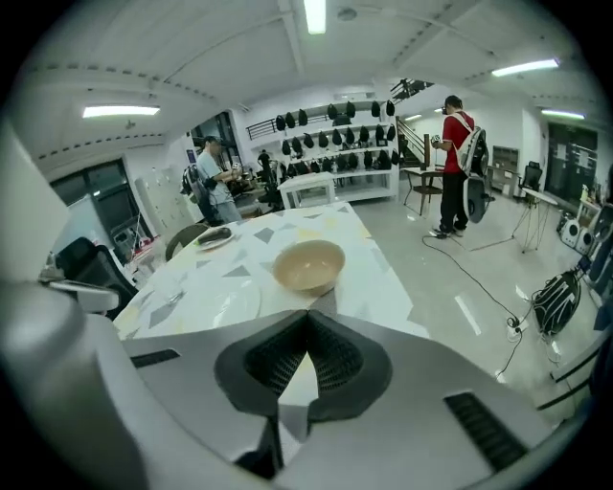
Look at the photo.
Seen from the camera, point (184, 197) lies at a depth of 9.6 feet.
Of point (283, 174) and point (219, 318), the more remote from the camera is point (283, 174).
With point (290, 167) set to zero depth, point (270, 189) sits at 1.9 feet.
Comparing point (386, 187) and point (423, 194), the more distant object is point (386, 187).
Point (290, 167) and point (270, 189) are 2.5 feet apart.
